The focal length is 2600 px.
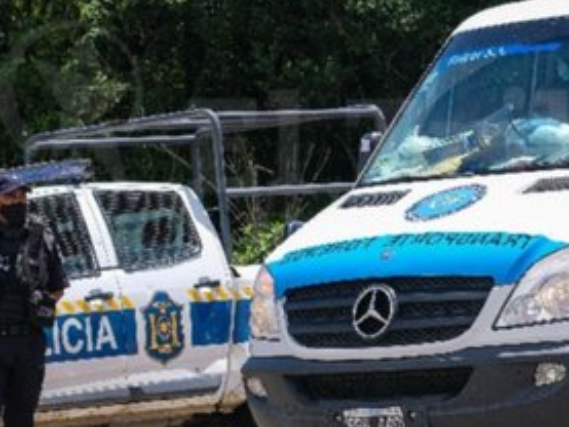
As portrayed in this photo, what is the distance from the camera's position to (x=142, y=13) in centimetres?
4324

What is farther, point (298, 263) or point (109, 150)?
point (109, 150)

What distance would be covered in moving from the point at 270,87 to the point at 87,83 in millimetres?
3234

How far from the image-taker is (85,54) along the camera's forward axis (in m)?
43.9

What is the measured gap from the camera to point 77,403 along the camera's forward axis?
1564cm

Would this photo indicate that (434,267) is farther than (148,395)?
No

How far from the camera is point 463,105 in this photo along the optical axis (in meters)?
11.9

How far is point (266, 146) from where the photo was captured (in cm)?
4270

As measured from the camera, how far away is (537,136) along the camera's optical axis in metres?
11.5

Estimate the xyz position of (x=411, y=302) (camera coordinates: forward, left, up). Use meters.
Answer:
(10.65, -0.52, -0.37)

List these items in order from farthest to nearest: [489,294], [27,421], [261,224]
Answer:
[261,224]
[27,421]
[489,294]

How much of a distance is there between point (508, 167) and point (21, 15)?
35791 millimetres

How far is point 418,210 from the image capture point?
1109 cm

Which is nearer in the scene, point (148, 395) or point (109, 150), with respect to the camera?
point (148, 395)

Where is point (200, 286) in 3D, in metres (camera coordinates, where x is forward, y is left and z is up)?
(16.45, 0.53, -0.46)

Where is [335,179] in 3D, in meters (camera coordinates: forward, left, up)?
(42.52, -0.84, 0.55)

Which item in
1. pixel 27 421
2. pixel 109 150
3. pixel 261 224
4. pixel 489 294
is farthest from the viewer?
pixel 109 150

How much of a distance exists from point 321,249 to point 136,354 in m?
5.01

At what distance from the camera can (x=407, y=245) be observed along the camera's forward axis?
1075cm

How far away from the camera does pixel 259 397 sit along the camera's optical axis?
11354 mm

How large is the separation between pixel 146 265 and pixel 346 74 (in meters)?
25.0

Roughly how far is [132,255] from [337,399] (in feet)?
17.7

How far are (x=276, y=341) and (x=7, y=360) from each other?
3.08 m
